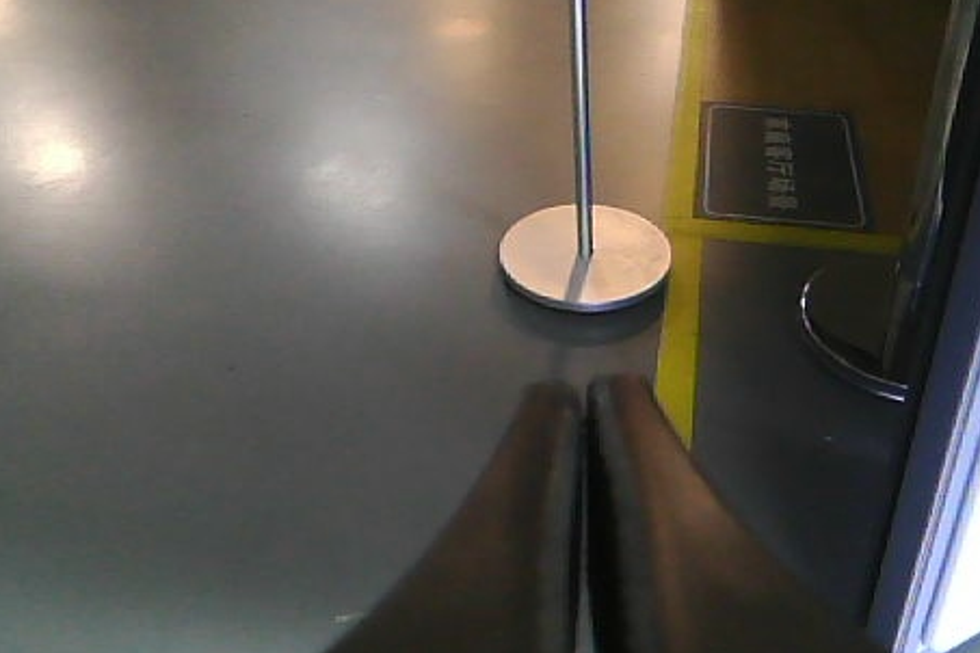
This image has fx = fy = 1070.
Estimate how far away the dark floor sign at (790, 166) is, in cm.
193.4
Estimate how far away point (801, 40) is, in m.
2.465
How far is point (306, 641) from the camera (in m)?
1.119
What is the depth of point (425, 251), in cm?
172.4
